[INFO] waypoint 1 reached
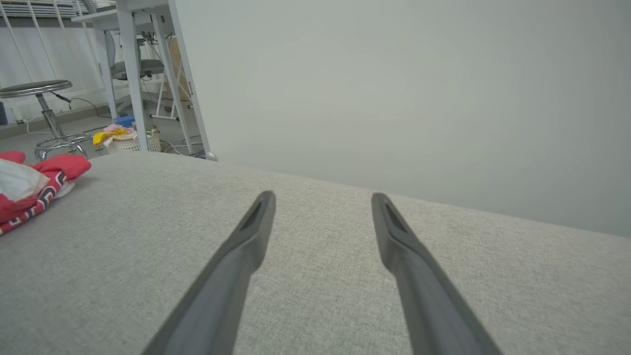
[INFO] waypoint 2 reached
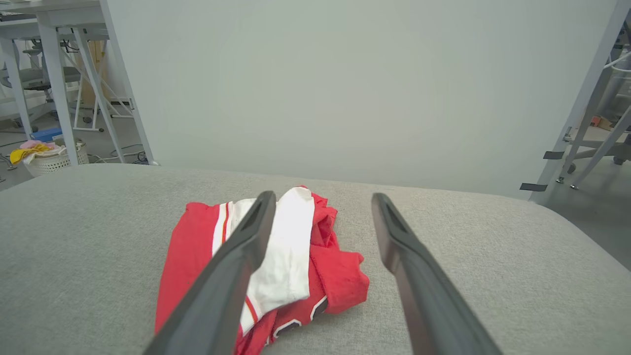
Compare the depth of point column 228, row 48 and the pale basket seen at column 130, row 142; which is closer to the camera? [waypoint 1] Point column 228, row 48 is nearer the lens.
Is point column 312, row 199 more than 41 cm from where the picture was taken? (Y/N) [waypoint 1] N
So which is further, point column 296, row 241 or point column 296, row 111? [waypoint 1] I'd go with point column 296, row 111.
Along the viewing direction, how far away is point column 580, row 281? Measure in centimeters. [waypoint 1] 18 cm from the camera.
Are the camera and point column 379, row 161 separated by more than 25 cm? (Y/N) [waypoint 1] Y
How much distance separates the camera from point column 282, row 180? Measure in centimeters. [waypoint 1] 35 cm or so.
